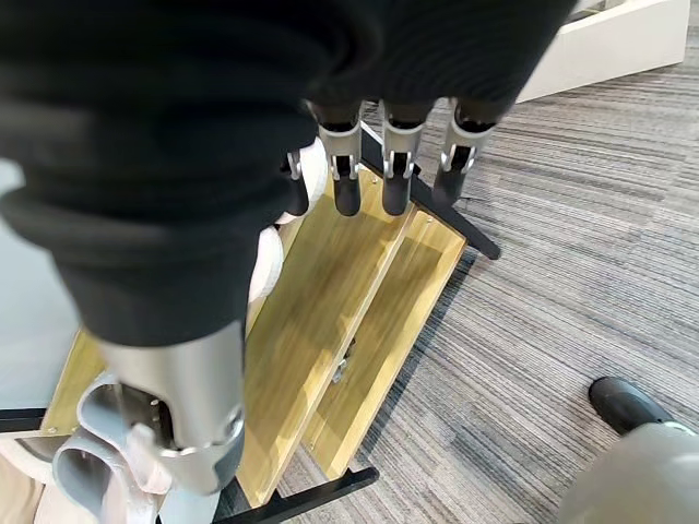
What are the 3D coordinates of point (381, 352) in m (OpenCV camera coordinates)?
(0.090, 0.142, 0.646)

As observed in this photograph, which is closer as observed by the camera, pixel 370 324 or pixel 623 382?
pixel 623 382

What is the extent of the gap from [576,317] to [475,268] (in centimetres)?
18.1

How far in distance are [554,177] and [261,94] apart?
2.340ft

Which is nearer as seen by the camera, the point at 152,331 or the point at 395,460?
the point at 152,331

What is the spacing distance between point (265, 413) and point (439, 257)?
0.391m

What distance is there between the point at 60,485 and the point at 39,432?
0.130m

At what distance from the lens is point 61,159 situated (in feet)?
0.132

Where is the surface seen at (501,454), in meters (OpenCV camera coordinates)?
(0.280, 0.298, 0.575)

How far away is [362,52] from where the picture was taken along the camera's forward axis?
0.055 metres

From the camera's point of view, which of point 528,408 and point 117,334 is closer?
point 117,334

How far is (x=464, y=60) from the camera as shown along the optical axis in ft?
0.195

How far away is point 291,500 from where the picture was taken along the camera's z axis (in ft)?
1.740

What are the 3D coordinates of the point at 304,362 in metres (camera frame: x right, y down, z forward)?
(-0.044, 0.126, 0.499)

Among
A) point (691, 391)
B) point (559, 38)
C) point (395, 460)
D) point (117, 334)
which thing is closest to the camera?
point (117, 334)

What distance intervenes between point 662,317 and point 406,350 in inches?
14.69

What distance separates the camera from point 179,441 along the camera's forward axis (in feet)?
0.204

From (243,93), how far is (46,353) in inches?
21.85

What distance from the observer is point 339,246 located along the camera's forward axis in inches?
19.74

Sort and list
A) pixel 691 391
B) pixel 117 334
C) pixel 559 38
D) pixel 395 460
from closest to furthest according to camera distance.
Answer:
pixel 117 334 < pixel 691 391 < pixel 559 38 < pixel 395 460

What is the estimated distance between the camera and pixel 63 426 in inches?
18.45

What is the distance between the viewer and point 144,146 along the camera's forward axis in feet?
0.135

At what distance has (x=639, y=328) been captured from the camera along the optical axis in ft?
1.663
